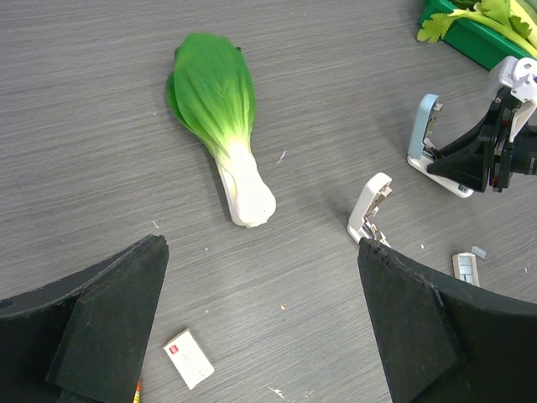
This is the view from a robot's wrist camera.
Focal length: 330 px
Query: Is the pointing axis of your fingers within 1.6 inches of the bok choy at (210, 86)? (Y/N)
Result: N
Query: How far ahead of the fingertips, along the gripper's axis, is the bok choy at (210, 86)? Round it.
Result: 10 inches forward.
